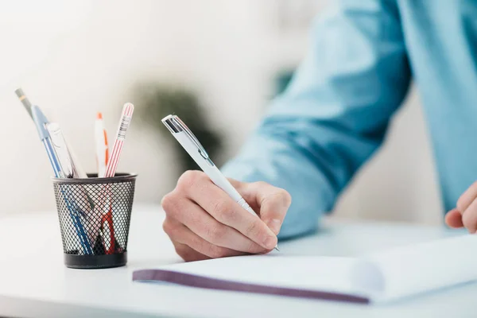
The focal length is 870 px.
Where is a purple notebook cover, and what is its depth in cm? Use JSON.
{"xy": [239, 285], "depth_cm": 63.1}
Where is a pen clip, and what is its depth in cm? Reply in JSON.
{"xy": [188, 132], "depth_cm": 71.3}
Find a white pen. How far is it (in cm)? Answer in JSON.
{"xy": [203, 159], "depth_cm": 72.8}
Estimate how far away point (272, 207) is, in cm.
74.3
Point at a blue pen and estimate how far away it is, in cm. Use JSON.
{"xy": [58, 172], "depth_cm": 74.8}
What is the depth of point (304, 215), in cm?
97.3
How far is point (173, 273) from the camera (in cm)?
66.1
